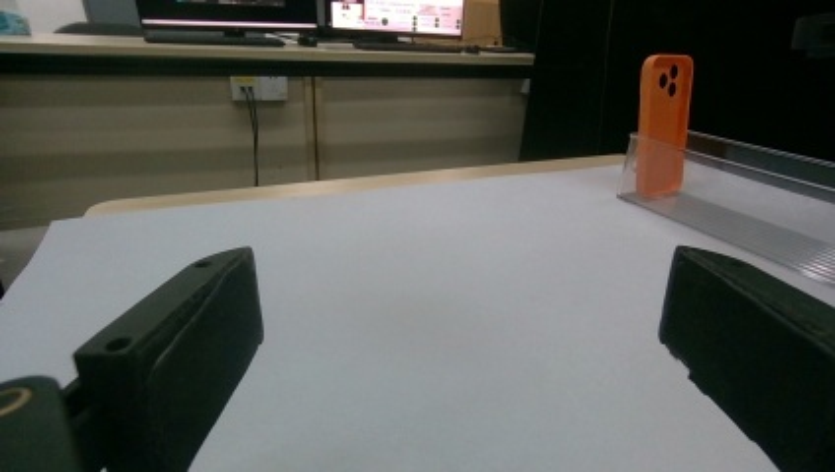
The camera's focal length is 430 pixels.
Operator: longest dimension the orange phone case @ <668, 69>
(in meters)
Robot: Somewhere around 0.151 m.
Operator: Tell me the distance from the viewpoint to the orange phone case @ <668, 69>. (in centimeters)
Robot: Roughly 46.2 cm from the viewpoint.
